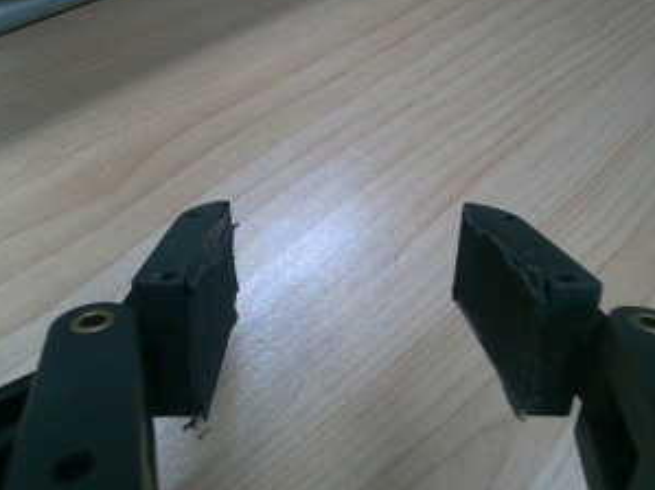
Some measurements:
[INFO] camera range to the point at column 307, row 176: 15.5cm
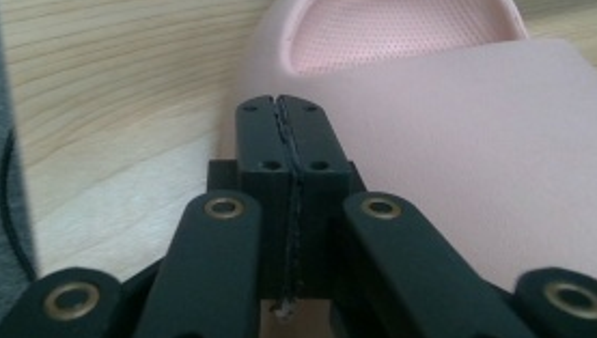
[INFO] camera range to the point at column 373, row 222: 7.7cm
